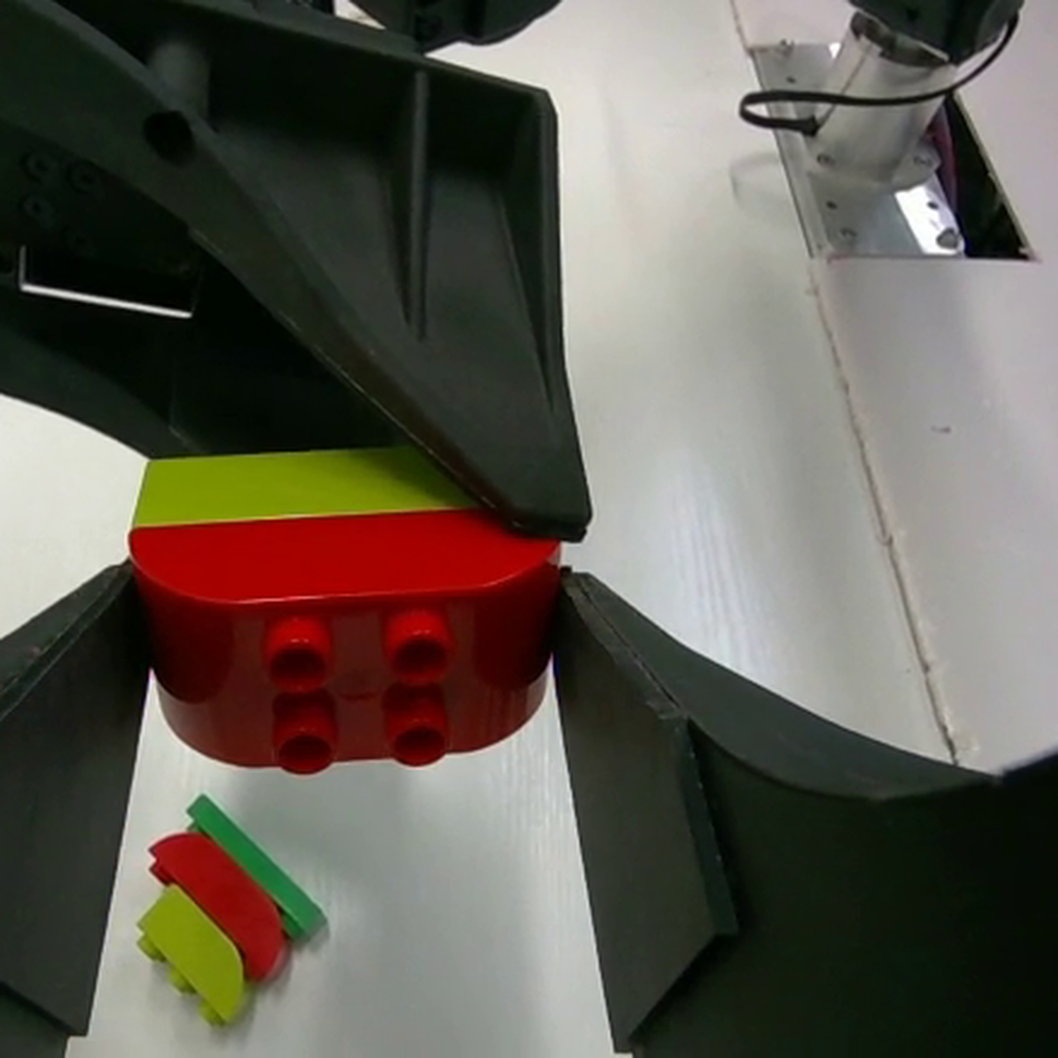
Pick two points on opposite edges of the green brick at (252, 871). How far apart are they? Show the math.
Actual size ≈ 6.4 cm
Opposite edges: (189, 809), (312, 931)
Size in the image = √((312 − 189)² + (931 − 809)²) = 173 px
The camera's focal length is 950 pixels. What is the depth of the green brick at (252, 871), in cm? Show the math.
Depth = focal length × actual size / size in the image = 950 × 6.4 / 173 = 35.1 cm
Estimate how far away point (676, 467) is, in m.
0.475
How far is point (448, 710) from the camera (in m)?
0.134
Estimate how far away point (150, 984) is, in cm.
35.6
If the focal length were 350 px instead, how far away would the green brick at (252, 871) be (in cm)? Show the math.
Depth = focal length × actual size / size in the image = 350 × 6.4 / 173 = 12.9 cm
